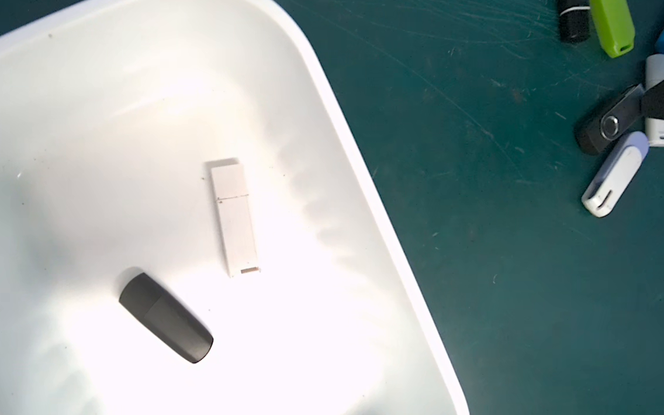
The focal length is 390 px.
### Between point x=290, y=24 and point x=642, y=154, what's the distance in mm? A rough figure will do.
265 millimeters

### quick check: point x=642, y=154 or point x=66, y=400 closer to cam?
Point x=66, y=400

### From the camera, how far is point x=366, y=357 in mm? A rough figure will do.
231 millimeters

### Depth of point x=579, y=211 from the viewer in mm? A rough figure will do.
292 millimeters

